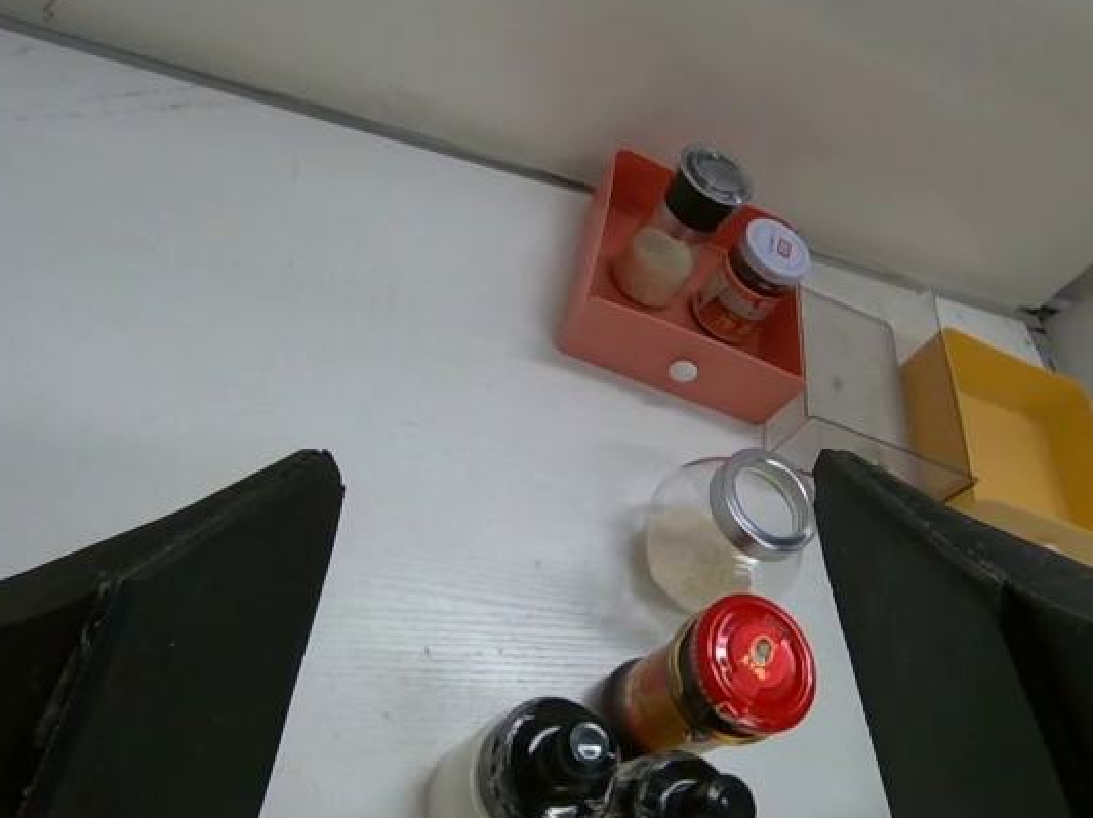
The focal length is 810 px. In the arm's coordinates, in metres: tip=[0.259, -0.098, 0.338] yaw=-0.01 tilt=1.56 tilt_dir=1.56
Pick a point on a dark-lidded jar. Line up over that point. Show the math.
Dark-lidded jar: at (525, 786)
Where the gripper would land: (329, 798)
Error right in the picture ≈ 0.065 m
Error up in the picture ≈ -0.009 m
Picture right, in the arm's axes = (cos(yaw), sin(yaw)) = (cos(-0.01), sin(-0.01)) = (1.000, -0.010)
Picture up, in the arm's axes = (-sin(yaw), cos(yaw)) = (0.010, 1.000)
Move = error right * picture right + error up * picture up = 0.065 * (1.000, -0.010) + (-0.009) * (0.010, 1.000) = (0.065, -0.010) m
Goal = tip + move = (0.259, -0.098) + (0.065, -0.010) = (0.324, -0.108) m
Length of the move = sqrt(0.065^2 + (-0.010)^2) = 0.066 m
Lined up to begin with (within 0.02 m)? 0.066 >= 0.02, so no
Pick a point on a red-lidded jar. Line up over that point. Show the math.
Red-lidded jar: at (735, 679)
Where the gripper would land: (329, 798)
Error right in the picture ≈ 0.156 m
Error up in the picture ≈ 0.038 m
Picture right, in the arm's axes = (cos(yaw), sin(yaw)) = (cos(-0.01), sin(-0.01)) = (1.000, -0.010)
Picture up, in the arm's axes = (-sin(yaw), cos(yaw)) = (0.010, 1.000)
Move = error right * picture right + error up * picture up = 0.156 * (1.000, -0.010) + 0.038 * (0.010, 1.000) = (0.156, 0.036) m
Goal = tip + move = (0.259, -0.098) + (0.156, 0.036) = (0.415, -0.062) m
Length of the move = sqrt(0.156^2 + 0.036^2) = 0.160 m
Lined up to begin with (within 0.02 m)? 0.160 >= 0.02, so no
